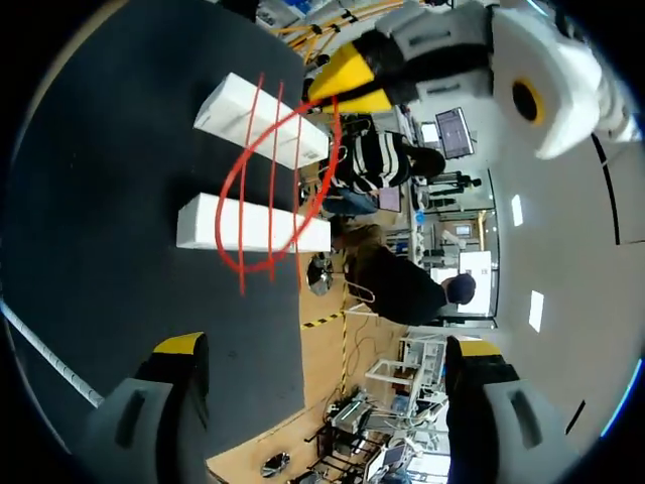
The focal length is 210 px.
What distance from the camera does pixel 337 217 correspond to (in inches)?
82.57

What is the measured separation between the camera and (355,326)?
2.345 metres

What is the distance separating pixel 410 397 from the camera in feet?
6.998

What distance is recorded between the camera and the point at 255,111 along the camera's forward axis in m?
0.285

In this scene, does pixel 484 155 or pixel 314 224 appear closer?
pixel 314 224

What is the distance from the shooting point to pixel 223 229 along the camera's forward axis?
0.251m

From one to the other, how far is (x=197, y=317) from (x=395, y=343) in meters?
4.060

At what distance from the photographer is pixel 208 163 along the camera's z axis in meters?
0.327

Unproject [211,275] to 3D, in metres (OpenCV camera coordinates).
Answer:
(-0.206, 0.051, 0.333)

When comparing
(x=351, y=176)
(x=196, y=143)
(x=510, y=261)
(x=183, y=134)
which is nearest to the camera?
(x=183, y=134)

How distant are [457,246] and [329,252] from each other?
2.068m

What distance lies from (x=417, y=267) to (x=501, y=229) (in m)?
4.955

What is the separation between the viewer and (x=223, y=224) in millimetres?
251

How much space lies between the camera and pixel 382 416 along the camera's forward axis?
1.802m

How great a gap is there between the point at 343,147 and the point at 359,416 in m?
2.539

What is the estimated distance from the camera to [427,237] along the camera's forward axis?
10.328 ft

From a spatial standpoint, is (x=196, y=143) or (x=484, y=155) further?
(x=484, y=155)

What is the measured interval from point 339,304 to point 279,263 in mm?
1715

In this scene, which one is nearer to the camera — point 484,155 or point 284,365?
point 284,365

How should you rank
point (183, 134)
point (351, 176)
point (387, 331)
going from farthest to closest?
point (387, 331)
point (351, 176)
point (183, 134)

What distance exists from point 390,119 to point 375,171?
182.0cm

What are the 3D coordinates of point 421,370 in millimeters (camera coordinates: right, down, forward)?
(1333, 1754, 2436)

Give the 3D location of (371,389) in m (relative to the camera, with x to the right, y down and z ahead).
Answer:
(0.685, 2.249, 2.756)
